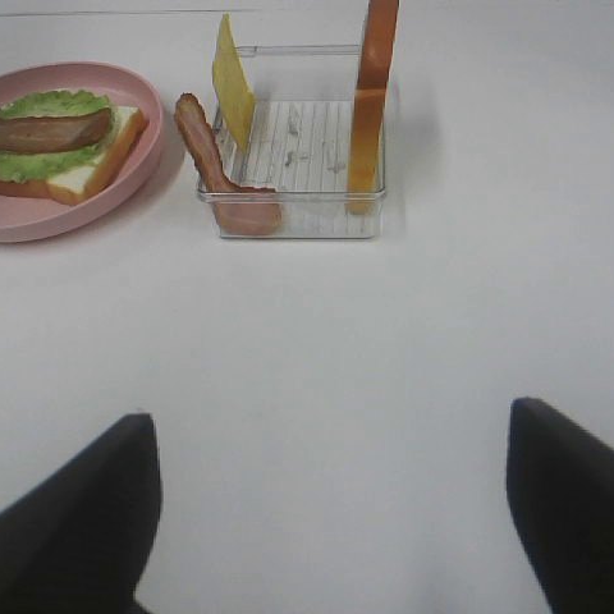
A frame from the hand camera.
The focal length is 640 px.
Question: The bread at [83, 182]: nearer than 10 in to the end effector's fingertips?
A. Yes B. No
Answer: B.

